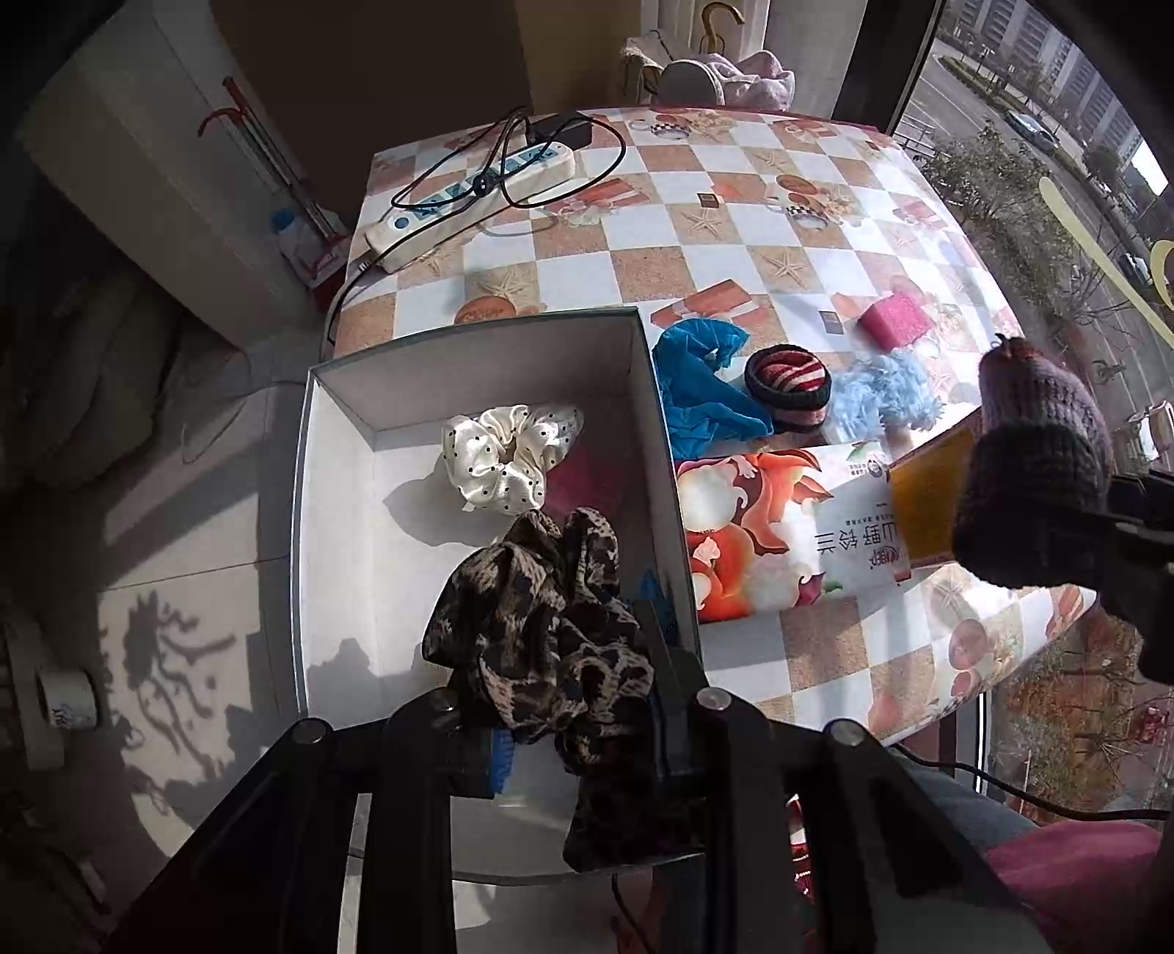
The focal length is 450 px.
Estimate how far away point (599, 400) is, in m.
0.32
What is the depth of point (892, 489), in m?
0.23
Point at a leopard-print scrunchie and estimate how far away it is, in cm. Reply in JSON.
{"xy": [546, 624], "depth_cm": 8.8}
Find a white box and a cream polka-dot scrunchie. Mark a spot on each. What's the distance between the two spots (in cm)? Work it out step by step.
White box: pixel (483, 346), depth: about 25.4 cm
Cream polka-dot scrunchie: pixel (503, 455), depth: about 27.3 cm
Gap in the image plane: about 6.5 cm
Depth gap = 27.3 - 25.4 = 1.9 cm
Distance = sqrt(gap in the image plane^2 + depth gap^2) = sqrt(6.5^2 + 1.9^2) = 6.8 cm
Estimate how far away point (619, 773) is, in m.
0.09
